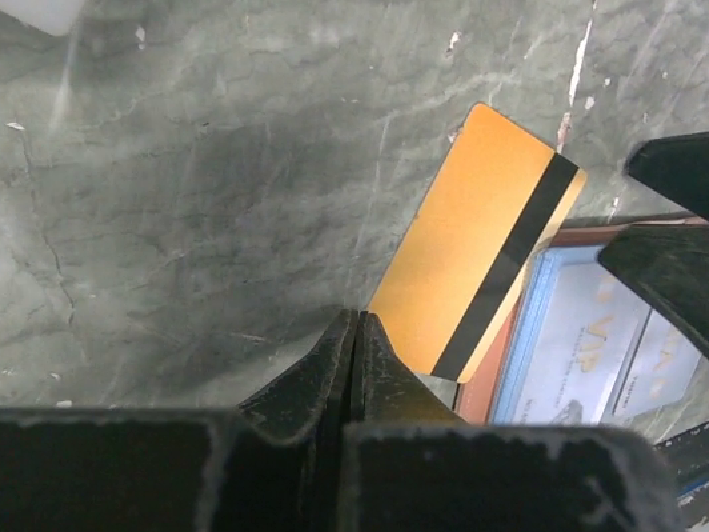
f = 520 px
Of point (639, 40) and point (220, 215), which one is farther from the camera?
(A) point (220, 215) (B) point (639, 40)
B
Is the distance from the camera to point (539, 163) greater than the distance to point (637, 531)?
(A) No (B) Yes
B
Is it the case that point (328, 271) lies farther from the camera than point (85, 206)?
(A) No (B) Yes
B
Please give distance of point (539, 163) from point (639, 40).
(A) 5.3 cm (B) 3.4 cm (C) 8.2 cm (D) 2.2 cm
A
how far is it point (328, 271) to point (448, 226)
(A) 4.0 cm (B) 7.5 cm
A
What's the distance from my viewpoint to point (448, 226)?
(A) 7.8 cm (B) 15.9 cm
B
